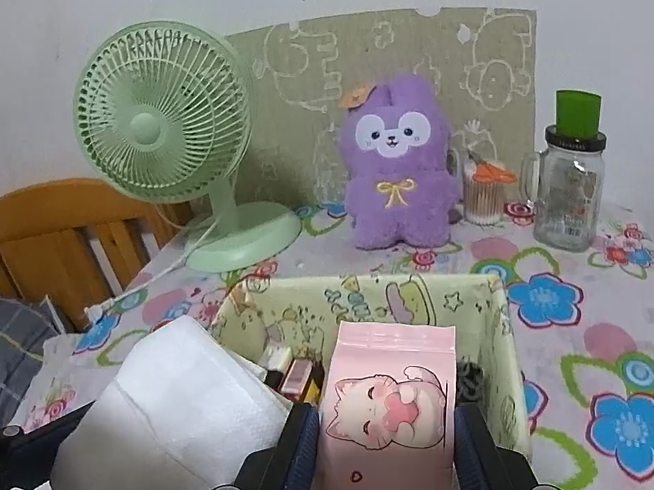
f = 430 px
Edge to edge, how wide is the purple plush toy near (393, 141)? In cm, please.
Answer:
12.0 cm
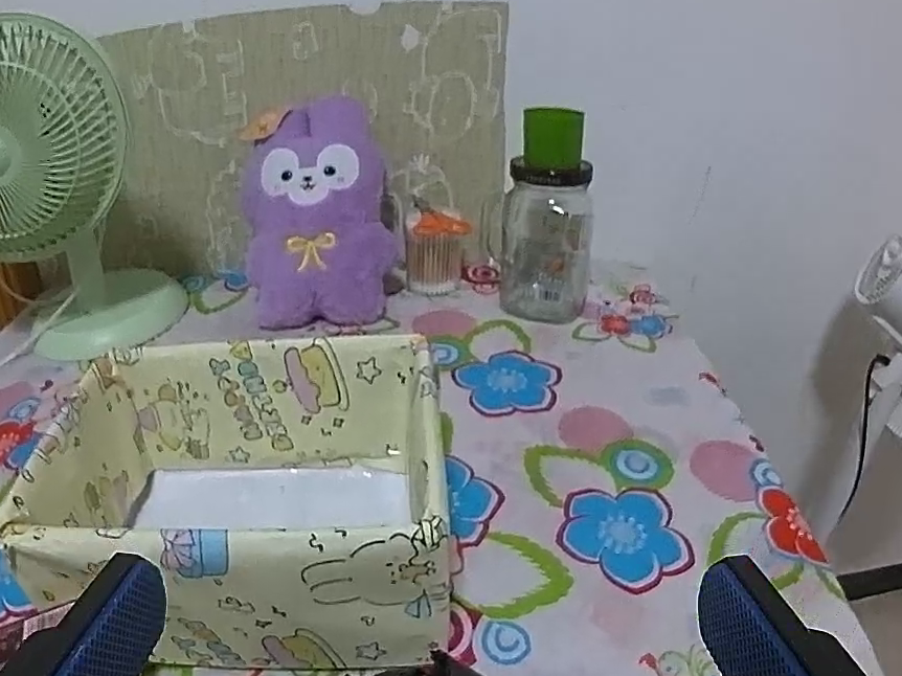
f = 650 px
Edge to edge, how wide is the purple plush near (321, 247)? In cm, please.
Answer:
12.5 cm
